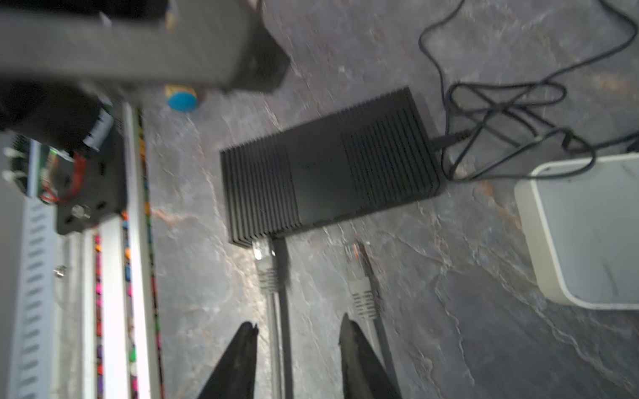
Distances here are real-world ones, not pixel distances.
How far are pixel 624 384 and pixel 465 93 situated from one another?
16.9 centimetres

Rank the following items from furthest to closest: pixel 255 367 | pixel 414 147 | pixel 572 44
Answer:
1. pixel 572 44
2. pixel 414 147
3. pixel 255 367

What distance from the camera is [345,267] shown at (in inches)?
7.72

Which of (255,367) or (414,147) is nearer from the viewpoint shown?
(255,367)

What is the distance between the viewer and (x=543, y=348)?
167 mm

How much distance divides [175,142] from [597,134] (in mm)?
310

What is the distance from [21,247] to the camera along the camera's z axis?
0.253 metres

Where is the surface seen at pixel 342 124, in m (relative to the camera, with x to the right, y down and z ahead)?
(0.015, -0.049, 0.193)

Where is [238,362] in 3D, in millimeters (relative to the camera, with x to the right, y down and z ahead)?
(-21, 39, 74)

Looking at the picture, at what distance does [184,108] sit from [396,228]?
0.208 metres

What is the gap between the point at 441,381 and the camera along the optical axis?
17.2 cm

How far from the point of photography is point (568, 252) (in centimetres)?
15.5

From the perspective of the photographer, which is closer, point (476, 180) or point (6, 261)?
point (476, 180)

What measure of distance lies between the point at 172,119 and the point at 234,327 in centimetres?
18.4

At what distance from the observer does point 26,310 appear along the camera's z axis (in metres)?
0.236

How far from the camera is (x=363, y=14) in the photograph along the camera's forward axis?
24.0cm

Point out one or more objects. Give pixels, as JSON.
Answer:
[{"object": "cable", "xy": [275, 369]}]

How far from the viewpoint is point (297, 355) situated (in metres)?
0.189
